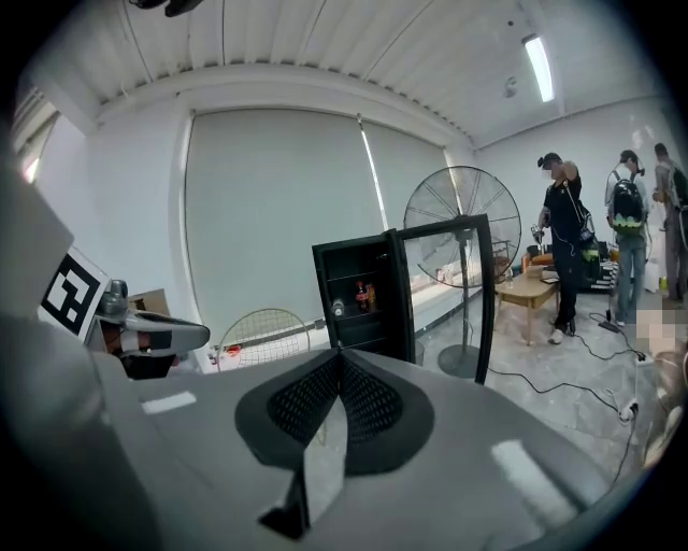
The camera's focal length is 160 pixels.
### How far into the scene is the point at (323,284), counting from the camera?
It's about 0.705 m away.

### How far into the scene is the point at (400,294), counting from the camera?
It's about 0.685 m away.

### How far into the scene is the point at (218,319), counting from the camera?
It's about 1.042 m away.

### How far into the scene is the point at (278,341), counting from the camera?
It's about 1.213 m away.

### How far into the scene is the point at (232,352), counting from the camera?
It's about 1.083 m away.

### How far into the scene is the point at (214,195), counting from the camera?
It's about 1.010 m away.

